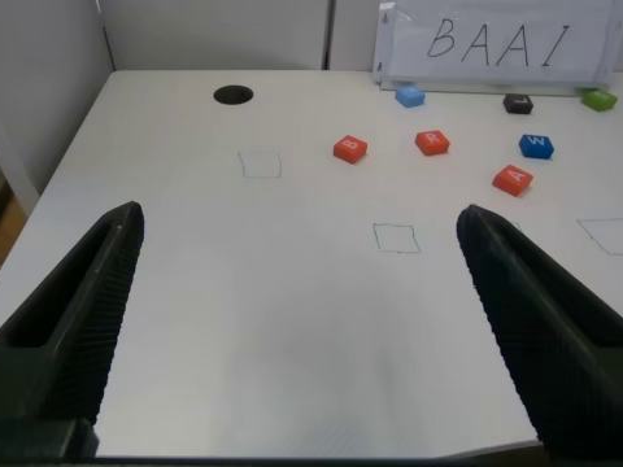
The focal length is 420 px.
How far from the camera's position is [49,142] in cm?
49.6

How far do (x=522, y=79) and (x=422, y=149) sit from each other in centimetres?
24.4

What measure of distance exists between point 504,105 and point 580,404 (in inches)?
24.64

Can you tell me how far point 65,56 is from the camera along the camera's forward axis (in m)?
0.53

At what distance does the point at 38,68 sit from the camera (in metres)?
0.47

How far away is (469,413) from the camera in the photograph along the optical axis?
0.31 metres

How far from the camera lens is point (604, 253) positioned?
0.44 meters

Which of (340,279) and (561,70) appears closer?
(340,279)

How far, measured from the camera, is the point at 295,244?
1.349 feet

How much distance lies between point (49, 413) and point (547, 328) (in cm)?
9.4

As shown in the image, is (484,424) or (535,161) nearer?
(484,424)

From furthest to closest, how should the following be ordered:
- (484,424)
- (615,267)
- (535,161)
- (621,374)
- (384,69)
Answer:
1. (384,69)
2. (535,161)
3. (615,267)
4. (484,424)
5. (621,374)

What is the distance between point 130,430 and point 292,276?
7.05 inches

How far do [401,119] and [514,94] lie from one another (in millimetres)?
174

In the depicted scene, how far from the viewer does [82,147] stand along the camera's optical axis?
1.627 ft

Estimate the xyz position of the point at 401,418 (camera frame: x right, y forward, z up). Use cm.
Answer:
(6.2, 30.2, -13.0)

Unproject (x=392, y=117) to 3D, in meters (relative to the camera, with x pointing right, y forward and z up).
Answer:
(0.110, 0.592, 0.160)

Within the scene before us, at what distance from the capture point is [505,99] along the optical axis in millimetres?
626

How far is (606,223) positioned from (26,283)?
0.58 m

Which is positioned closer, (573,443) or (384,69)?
(573,443)

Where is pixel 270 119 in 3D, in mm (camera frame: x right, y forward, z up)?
(-56, 567, 155)

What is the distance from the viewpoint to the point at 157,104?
22.84 inches

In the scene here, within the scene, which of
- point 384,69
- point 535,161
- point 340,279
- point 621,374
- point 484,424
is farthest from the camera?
point 384,69
